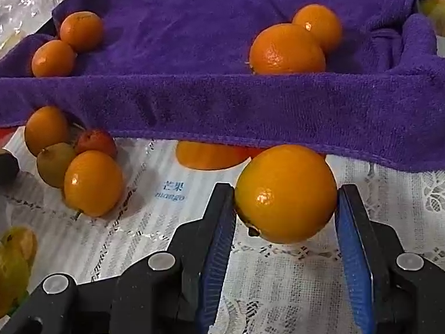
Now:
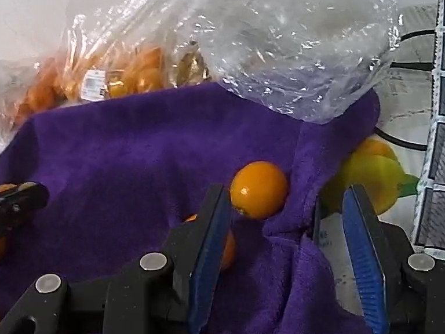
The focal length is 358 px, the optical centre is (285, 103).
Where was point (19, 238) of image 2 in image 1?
[89, 60]
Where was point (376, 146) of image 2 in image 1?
[443, 0]
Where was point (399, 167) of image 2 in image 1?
out of view
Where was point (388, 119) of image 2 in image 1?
out of view
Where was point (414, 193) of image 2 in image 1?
out of view
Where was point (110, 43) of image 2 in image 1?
out of view
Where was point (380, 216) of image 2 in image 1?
out of view
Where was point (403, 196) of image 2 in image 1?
out of view
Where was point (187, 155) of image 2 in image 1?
out of view
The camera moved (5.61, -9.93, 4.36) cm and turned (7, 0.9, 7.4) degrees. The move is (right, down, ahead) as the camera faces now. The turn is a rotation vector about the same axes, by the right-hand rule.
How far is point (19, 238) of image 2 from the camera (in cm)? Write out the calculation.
Match in image 1: (89, 60)
Lens distortion: too large to triangulate
Depth ≈ 23.1 cm
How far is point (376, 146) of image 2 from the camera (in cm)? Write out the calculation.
Match in image 1: (443, 0)
Lens distortion: too large to triangulate
Depth ≈ 24.2 cm
